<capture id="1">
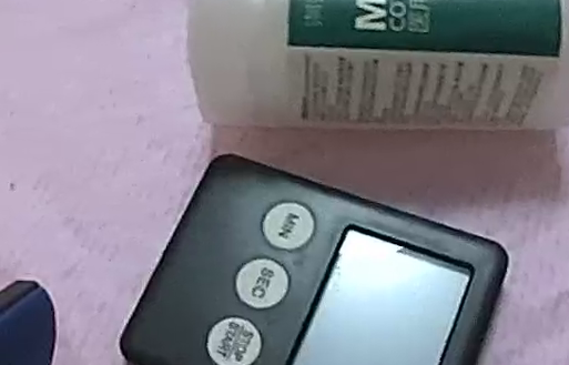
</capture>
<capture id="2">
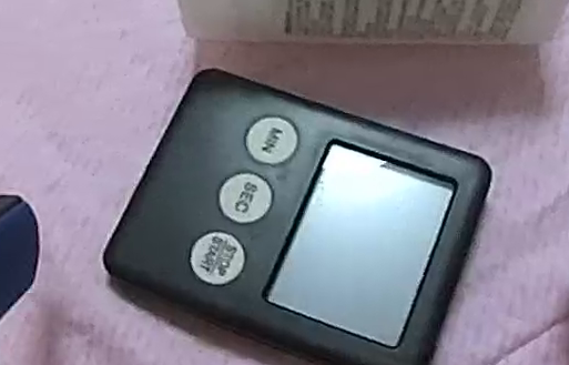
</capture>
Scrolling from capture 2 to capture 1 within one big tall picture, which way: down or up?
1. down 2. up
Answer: 2
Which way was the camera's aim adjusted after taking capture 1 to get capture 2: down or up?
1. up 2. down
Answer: 2
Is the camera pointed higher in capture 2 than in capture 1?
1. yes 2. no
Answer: 2
